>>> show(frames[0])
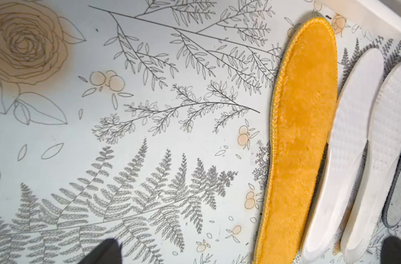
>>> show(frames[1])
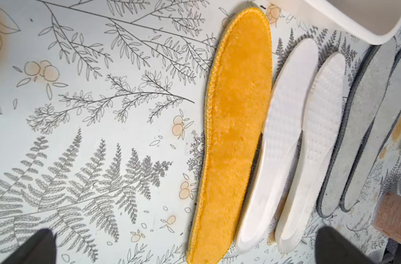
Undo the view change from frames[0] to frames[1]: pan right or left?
Left

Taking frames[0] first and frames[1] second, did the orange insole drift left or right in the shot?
Left

